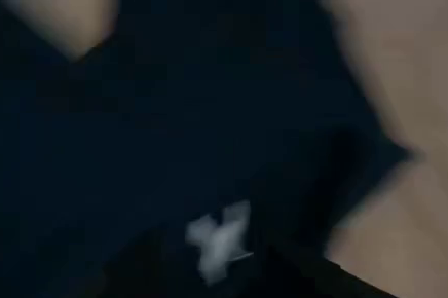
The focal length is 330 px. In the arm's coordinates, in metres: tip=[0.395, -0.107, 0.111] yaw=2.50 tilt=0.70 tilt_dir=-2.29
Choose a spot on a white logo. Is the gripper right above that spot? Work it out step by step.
White logo: pixel (217, 243)
Spot straight below the gripper: (192, 274)
Error right in the image ≈ 0.016 m
Error up in the image ≈ 0.020 m
Image right, in the arm's axes = (cos(yaw), sin(yaw)) = (cos(2.50), sin(2.50)) = (-0.801, 0.598)
Image up, in the arm's axes = (-sin(yaw), cos(yaw)) = (-0.598, -0.801)
Move = error right × image right + error up × image up = 0.016 × (-0.801, 0.598) + 0.020 × (-0.598, -0.801) = (-0.025, -0.006) m
New position = tip + move = (0.395, -0.107) + (-0.025, -0.006) = (0.370, -0.113) m
Distance to move = √((-0.025)² + (-0.006)²) = 0.026 m
Lined up (within 0.02 m)? 0.026 ≥ 0.02, so no
